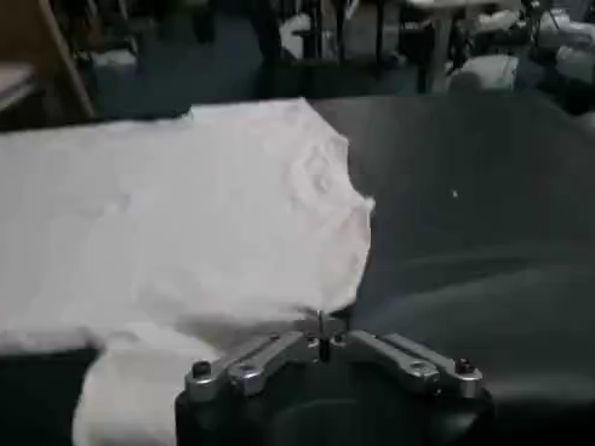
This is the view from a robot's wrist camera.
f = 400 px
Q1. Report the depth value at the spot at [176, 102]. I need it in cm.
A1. The depth is 336.2 centimetres.

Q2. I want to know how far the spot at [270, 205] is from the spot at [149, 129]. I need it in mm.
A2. Straight line: 333 millimetres.

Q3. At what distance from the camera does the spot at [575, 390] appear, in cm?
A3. I'd estimate 25.7 centimetres.

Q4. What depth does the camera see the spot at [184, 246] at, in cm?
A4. About 40.0 centimetres.

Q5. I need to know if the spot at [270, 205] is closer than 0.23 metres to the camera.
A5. No

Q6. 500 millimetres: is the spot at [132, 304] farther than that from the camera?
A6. No

